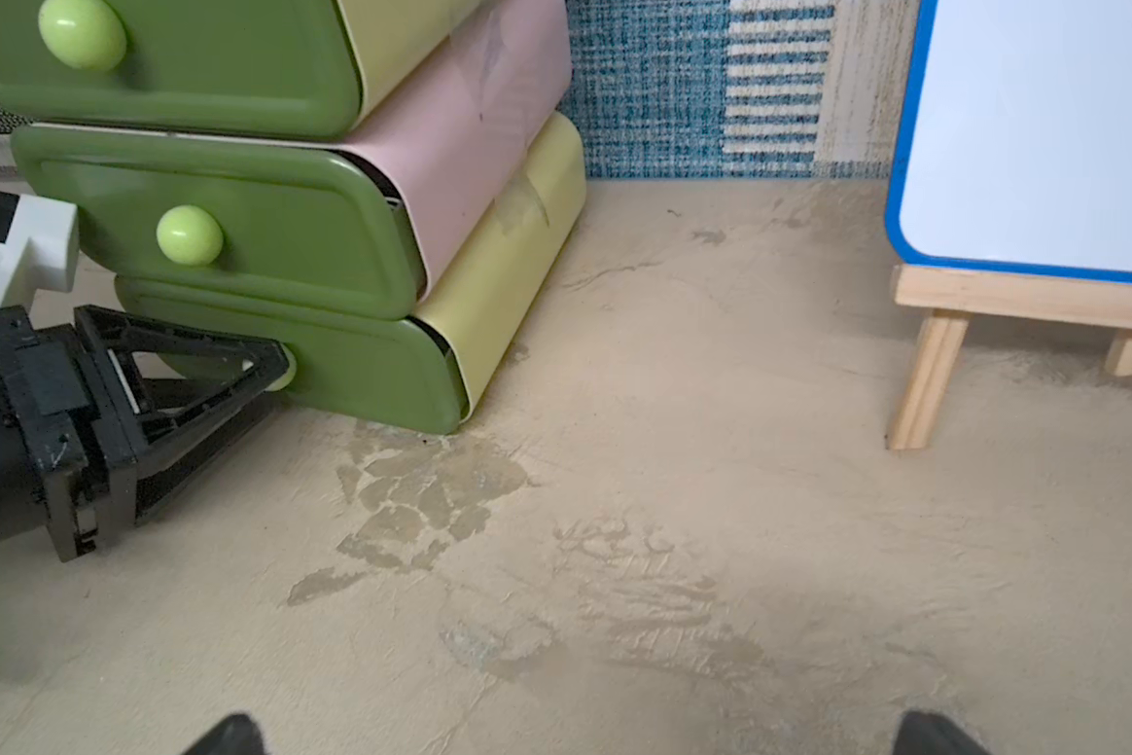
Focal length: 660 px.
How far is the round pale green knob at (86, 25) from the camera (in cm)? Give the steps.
Actual size ≈ 2.5 cm
Edges: (55, 57), (107, 5)
Size in pixels = √((107 − 55)² + (57 − 5)²) = 74 px
Depth = focal length × actual size / size in pixels = 660 × 2.5 / 74 = 22.3 cm
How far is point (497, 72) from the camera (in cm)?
30.8
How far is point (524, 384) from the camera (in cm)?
36.6
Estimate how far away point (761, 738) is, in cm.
23.4
